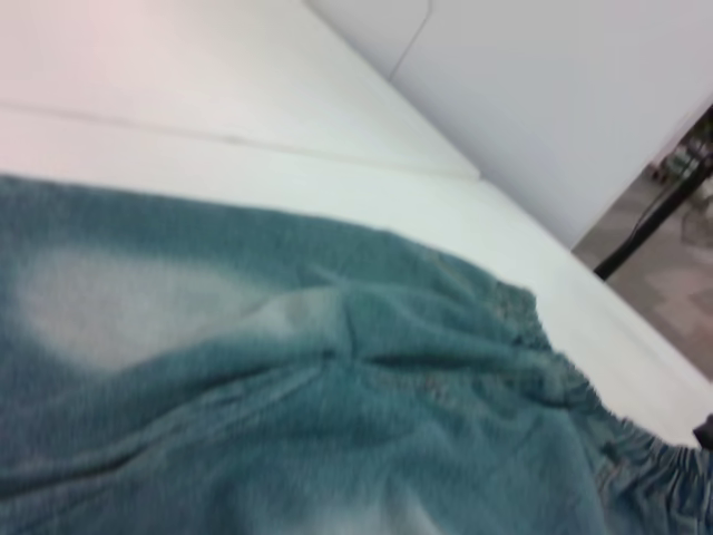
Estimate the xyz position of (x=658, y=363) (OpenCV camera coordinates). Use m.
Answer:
(0.317, 0.095, 0.704)

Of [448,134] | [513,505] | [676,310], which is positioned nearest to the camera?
[513,505]

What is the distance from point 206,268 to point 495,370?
198 millimetres

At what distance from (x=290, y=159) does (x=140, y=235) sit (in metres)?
0.241

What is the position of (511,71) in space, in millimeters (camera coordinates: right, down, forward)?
(223, -275, 941)

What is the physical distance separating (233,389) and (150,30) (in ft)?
1.548

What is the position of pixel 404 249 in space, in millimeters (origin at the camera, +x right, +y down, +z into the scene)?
(39, -16, 484)

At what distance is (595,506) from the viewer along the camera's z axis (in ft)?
1.277

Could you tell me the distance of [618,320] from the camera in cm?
74.3

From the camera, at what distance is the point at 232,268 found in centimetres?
40.1

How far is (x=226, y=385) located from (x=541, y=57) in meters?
0.765

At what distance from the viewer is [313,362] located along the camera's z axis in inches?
13.33

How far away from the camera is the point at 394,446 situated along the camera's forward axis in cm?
34.2

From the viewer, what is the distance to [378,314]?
0.396 m

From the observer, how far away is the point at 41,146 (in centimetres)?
40.4

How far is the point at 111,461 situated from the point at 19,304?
8.9cm

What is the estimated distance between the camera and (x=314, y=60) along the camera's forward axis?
91.0cm

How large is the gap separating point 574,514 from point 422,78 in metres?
0.773

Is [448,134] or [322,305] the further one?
[448,134]

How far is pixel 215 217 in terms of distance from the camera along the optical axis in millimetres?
421

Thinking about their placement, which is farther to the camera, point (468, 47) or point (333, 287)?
point (468, 47)

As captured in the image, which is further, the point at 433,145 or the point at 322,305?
the point at 433,145

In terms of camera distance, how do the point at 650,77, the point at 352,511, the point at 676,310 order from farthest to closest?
the point at 676,310 > the point at 650,77 > the point at 352,511
